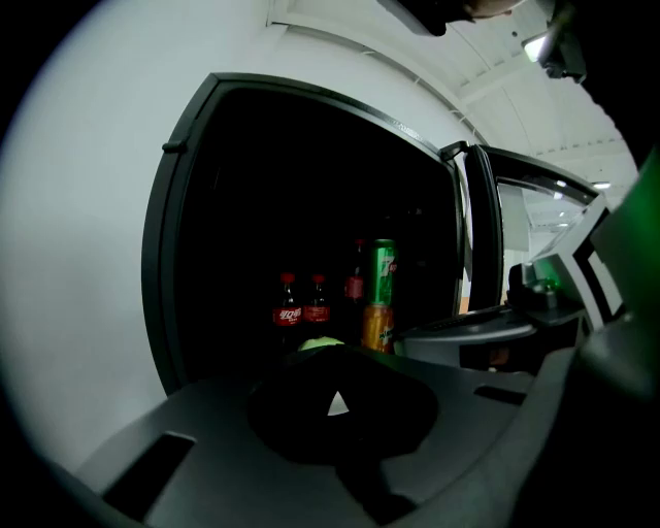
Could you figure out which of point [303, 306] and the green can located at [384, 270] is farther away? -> point [303, 306]
